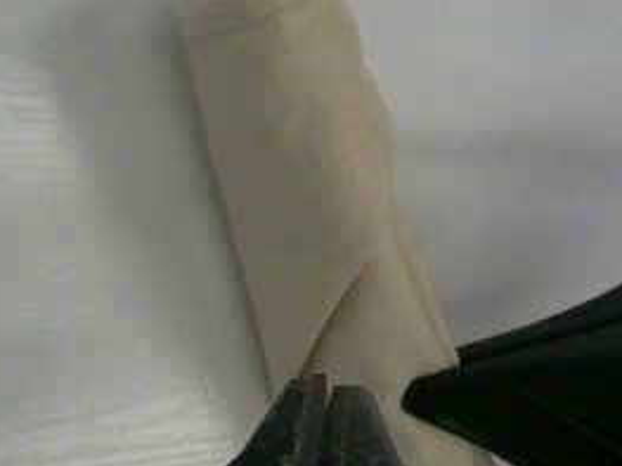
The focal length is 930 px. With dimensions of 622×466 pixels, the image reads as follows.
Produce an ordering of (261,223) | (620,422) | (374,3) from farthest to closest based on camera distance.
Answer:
(374,3) → (261,223) → (620,422)

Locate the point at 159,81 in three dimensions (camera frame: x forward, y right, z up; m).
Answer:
(0.324, -0.051, 0.051)

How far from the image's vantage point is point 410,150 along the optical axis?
1.270ft

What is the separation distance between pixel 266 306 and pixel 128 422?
6.3cm

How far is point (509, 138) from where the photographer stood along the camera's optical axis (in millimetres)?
420

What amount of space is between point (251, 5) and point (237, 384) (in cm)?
13.9

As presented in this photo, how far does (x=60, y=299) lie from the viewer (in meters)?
0.308

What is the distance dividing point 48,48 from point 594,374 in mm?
200

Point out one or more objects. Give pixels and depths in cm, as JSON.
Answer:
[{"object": "napkin", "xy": [301, 166], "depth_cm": 28.6}]

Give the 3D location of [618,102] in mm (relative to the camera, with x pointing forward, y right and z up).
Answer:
(461, 155, 65)

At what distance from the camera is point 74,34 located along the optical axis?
30.8 cm

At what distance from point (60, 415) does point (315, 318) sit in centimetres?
9.1

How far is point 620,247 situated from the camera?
0.468 meters

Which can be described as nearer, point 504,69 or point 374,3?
point 374,3

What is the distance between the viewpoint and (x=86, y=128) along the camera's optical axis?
0.311 meters

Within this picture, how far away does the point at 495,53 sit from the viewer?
41.2 cm

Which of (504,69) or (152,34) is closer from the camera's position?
(152,34)

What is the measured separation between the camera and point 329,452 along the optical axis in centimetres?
10.5
